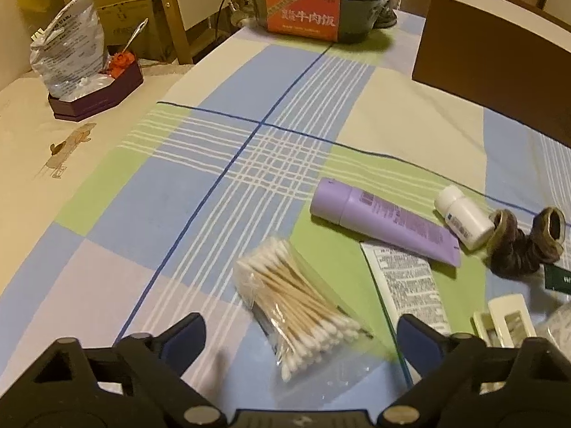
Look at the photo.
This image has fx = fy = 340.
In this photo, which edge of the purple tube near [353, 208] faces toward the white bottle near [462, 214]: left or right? right
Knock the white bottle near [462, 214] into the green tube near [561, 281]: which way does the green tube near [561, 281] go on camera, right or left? right
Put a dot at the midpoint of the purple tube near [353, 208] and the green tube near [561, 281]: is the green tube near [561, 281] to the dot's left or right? right
